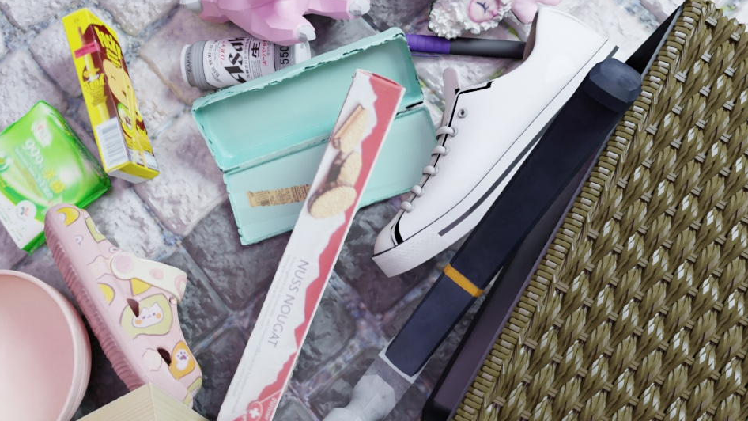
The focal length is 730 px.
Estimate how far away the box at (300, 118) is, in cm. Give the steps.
Opposite edges: (218, 168), (422, 95)
Actual size across the view ≈ 18.1 cm
Size in pixels = √((422 - 218)² + (168 - 95)²) = 217 px
Distance from the camera = focal length × actual size / size in pixels = 730 × 18.1 / 217 = 60.9 cm
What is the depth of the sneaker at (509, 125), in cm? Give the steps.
Opposite edges: (572, 16), (374, 262)
Actual size across the view ≈ 24.0 cm
Size in pixels = √((572 - 374)² + (262 - 16)²) = 316 px
Distance from the camera = focal length × actual size / size in pixels = 730 × 24.0 / 316 = 55.4 cm
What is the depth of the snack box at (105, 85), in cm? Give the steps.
Opposite edges: (81, 8), (136, 183)
Actual size across the view ≈ 16.0 cm
Size in pixels = √((136 - 81)² + (183 - 8)²) = 183 px
Distance from the camera = focal length × actual size / size in pixels = 730 × 16.0 / 183 = 63.8 cm
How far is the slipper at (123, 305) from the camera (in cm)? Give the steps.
Opposite edges: (83, 210), (189, 408)
Actual size across the view ≈ 18.2 cm
Size in pixels = √((189 - 83)² + (408 - 210)²) = 225 px
Distance from the camera = focal length × actual size / size in pixels = 730 × 18.2 / 225 = 59.0 cm
